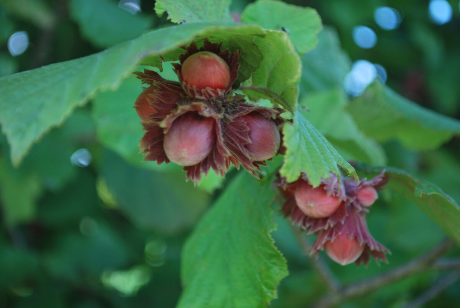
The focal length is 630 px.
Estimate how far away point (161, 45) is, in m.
0.168
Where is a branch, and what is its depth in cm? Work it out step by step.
Pixel: (386, 277)
Endpoints: (314, 307), (454, 244)
Span in pixels = sqrt((454 - 314)^2 + (307 - 244)^2) = 154 px
Physical span ≈ 8.0 cm
Depth = focal length * physical span / span in pixels = 630 * 8.0 / 154 = 32.7 cm
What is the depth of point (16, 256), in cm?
47.4
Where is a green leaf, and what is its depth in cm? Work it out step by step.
Pixel: (234, 251)
Endpoints: (216, 306), (256, 180)
Span in pixels = sqrt((256 - 216)^2 + (306 - 180)^2) = 132 px
Physical span ≈ 5.4 cm
Depth = focal length * physical span / span in pixels = 630 * 5.4 / 132 = 25.8 cm
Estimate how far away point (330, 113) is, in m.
0.373
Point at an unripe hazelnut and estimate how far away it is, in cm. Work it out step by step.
Pixel: (189, 139)
Endpoints: (170, 160), (209, 117)
Span in pixels = sqrt((209 - 170)^2 + (160 - 117)^2) = 58 px
Physical span ≈ 1.8 cm
Depth = focal length * physical span / span in pixels = 630 * 1.8 / 58 = 19.6 cm
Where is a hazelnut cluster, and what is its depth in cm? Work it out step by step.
Pixel: (206, 116)
Endpoints: (135, 73), (279, 153)
Span in pixels = sqrt((279 - 135)^2 + (153 - 73)^2) = 165 px
Physical span ≈ 5.1 cm
Depth = focal length * physical span / span in pixels = 630 * 5.1 / 165 = 19.5 cm
